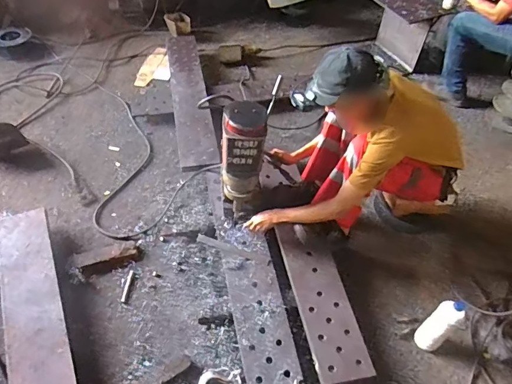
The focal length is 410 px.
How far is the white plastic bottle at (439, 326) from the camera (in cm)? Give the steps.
Edges: (462, 302), (419, 348)
True size ≈ 22.5 cm
Size in pixels = √((462 − 419)² + (348 − 302)²) = 63 px
Depth = focal length × true size ÷ size in pixels = 410 × 22.5 ÷ 63 = 146.4 cm
